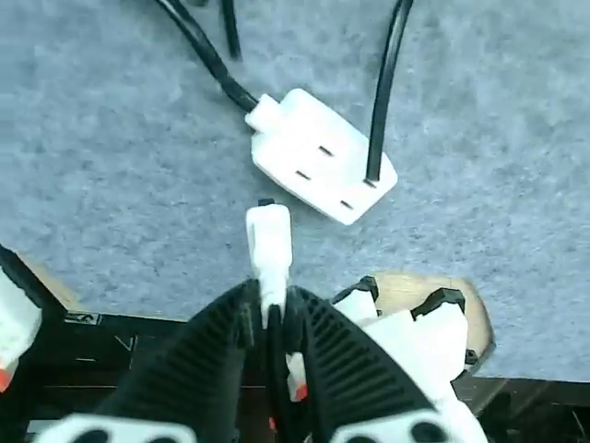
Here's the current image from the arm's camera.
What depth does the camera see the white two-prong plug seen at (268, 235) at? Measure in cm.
Approx. 13.8 cm.
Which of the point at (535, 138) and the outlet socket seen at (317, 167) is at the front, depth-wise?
The outlet socket seen at (317, 167).
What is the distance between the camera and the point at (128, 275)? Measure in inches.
Approx. 7.3 in.
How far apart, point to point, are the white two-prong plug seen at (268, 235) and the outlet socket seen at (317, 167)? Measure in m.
Approx. 0.030 m.
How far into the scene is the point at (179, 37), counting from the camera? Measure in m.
Approx. 0.132 m.
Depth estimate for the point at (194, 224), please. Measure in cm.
Approx. 17.5 cm.
